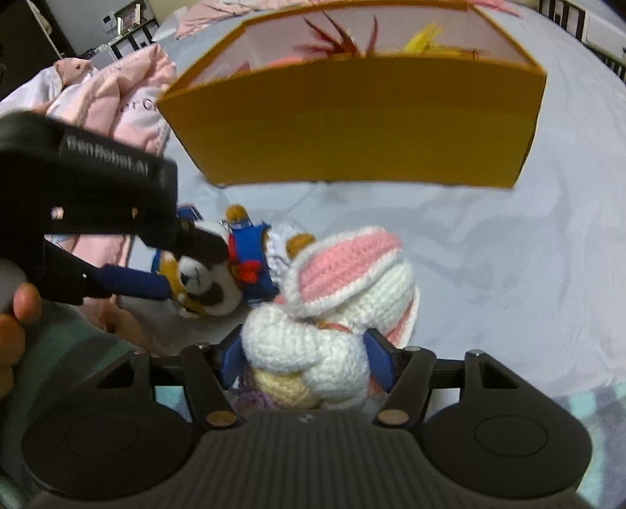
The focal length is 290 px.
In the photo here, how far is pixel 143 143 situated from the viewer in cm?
31.4

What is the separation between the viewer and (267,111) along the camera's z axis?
0.197m

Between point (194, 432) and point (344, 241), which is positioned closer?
point (194, 432)

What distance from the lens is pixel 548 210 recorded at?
190 mm

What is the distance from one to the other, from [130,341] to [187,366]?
17.3 centimetres

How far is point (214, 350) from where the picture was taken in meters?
0.094

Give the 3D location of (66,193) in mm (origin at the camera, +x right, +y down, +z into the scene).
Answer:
(-79, -23, 71)

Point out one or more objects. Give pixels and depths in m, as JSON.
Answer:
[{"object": "orange box", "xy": [352, 129], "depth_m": 0.199}]

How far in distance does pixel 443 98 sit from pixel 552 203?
0.491ft

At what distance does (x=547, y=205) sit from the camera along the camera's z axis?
0.193 meters

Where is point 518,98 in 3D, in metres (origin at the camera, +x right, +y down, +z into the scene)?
(0.141, -0.109, 0.131)

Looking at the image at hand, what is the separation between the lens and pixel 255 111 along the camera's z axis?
0.197 m

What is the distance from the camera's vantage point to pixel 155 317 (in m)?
0.237

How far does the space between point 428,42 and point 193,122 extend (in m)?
0.211

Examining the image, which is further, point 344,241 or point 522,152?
point 522,152

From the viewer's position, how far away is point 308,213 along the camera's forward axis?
0.810 ft

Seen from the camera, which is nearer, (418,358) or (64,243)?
(418,358)
